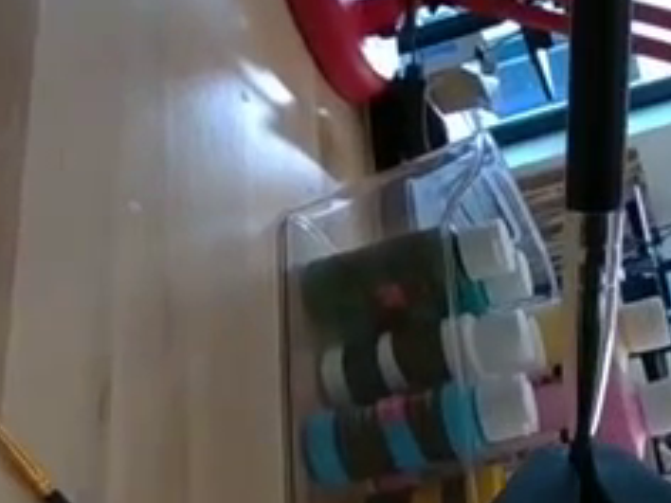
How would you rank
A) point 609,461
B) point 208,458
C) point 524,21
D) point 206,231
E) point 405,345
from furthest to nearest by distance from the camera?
1. point 524,21
2. point 405,345
3. point 206,231
4. point 208,458
5. point 609,461

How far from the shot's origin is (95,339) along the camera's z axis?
0.30 meters

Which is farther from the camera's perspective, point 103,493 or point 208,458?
point 208,458

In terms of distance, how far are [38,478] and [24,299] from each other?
51 millimetres

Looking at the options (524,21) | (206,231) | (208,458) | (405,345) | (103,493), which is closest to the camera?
(103,493)

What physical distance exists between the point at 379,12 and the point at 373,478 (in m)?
0.32

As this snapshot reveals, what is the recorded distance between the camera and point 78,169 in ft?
1.05

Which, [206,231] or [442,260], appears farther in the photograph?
[442,260]

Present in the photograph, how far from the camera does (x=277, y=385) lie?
16.16 inches

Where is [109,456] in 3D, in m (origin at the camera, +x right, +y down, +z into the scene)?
(-0.066, 0.062, 0.289)

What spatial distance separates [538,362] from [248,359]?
6.00 inches

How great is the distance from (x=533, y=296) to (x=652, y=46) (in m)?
0.17

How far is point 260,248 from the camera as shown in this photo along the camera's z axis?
0.43 meters

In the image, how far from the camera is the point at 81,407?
0.28 m

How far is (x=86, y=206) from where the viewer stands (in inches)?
12.46

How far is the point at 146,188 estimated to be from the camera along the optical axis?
356 mm

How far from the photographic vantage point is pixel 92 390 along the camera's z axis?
29.1 cm

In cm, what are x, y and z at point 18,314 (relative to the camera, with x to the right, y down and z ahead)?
(-8.5, 1.8, 27.1)

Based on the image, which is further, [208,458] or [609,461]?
[208,458]

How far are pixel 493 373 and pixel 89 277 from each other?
0.630 ft

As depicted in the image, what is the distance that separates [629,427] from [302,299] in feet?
0.56

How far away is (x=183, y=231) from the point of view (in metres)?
0.37

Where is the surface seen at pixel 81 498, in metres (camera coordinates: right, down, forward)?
(-0.070, 0.070, 0.271)
